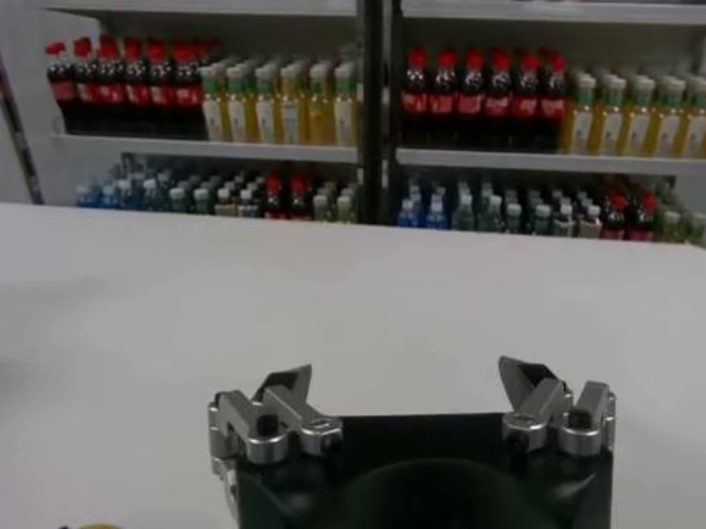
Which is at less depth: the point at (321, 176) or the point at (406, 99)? point at (406, 99)
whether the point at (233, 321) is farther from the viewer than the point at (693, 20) no
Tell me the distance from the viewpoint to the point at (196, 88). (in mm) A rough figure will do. 1322
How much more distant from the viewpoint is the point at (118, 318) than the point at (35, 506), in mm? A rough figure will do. 166
